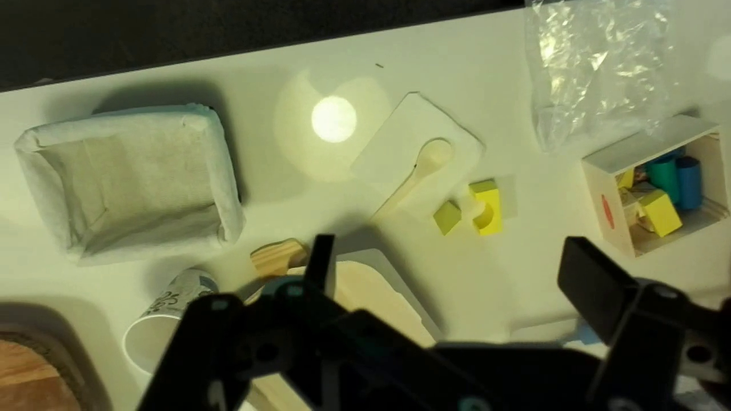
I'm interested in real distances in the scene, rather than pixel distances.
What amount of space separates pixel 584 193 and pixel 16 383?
0.787 metres

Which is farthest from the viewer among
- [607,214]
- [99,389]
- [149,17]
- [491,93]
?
[149,17]

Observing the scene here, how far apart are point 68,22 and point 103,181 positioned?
100.6 centimetres

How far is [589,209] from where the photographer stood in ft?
1.820

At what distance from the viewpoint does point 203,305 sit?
0.346 ft

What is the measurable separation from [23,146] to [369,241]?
0.359 m

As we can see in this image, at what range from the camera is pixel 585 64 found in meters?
0.475

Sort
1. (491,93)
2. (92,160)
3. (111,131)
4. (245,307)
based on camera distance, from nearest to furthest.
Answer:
(245,307)
(111,131)
(92,160)
(491,93)

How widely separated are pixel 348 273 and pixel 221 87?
0.268m

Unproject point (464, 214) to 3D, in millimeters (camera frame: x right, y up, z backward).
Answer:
(124, -10, -540)

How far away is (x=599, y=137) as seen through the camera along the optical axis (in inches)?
20.25

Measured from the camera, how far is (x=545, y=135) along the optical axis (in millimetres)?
500

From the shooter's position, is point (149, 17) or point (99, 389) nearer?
point (99, 389)

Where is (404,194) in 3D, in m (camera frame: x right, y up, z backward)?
(0.045, 0.015, -0.517)

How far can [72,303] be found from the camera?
1.792ft

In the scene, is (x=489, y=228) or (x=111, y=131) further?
(x=489, y=228)

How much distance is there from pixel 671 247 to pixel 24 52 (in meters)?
1.571

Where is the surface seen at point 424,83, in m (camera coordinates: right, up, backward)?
(0.063, 0.139, -0.470)

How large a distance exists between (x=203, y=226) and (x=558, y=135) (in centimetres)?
42.1

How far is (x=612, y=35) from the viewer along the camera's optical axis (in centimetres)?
46.5

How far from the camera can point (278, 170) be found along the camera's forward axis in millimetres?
494

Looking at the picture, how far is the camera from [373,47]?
450 mm

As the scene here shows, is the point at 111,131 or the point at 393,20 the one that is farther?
the point at 393,20
